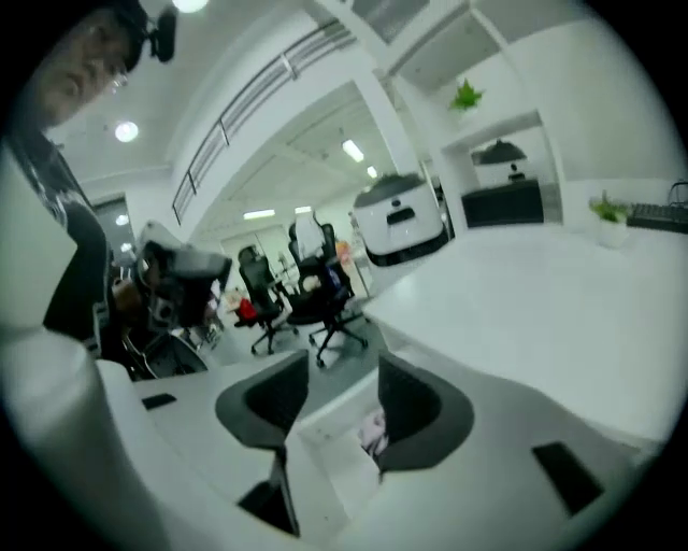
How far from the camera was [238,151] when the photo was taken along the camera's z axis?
5.892 ft

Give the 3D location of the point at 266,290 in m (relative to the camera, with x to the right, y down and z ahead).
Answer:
(-0.837, 0.181, 1.669)

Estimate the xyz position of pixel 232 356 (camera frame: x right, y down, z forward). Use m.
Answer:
(-1.559, 1.180, 1.895)

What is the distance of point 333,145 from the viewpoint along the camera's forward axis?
2.740 metres

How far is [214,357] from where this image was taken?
6.751ft

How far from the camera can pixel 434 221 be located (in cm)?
84.1

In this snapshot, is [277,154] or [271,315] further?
[277,154]

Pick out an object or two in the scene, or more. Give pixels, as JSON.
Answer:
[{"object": "umbrella", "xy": [374, 435]}]

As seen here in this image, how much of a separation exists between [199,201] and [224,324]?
2.773m

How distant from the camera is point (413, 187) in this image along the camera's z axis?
807mm

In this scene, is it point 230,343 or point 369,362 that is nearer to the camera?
point 369,362

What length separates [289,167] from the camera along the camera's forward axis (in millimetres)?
2829

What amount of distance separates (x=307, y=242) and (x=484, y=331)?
1441 mm

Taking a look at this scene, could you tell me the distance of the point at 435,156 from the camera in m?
0.339

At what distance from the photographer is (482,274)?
212 mm

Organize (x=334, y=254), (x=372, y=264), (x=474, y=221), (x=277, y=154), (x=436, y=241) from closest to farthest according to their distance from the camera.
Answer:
1. (x=474, y=221)
2. (x=436, y=241)
3. (x=372, y=264)
4. (x=334, y=254)
5. (x=277, y=154)

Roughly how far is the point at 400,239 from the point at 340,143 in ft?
9.986

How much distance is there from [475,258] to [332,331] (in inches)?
47.99
